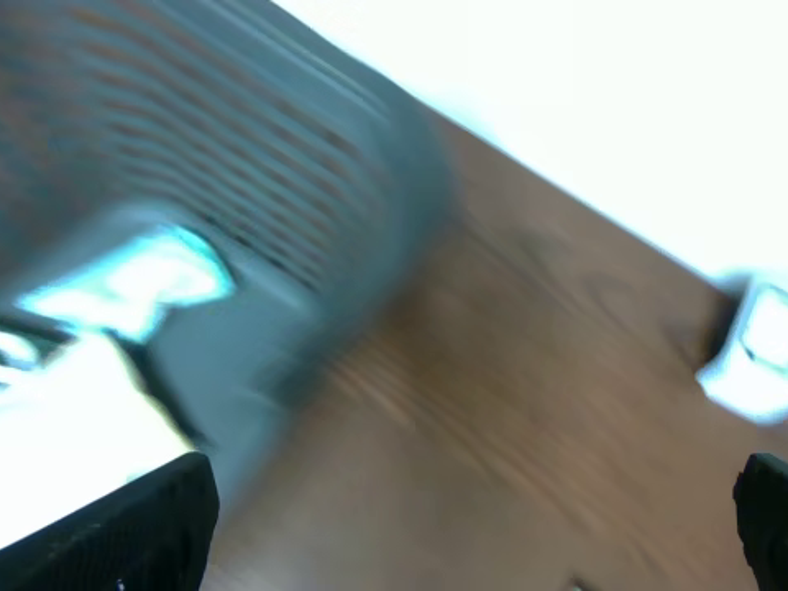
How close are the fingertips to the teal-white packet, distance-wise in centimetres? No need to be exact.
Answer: about 42 cm
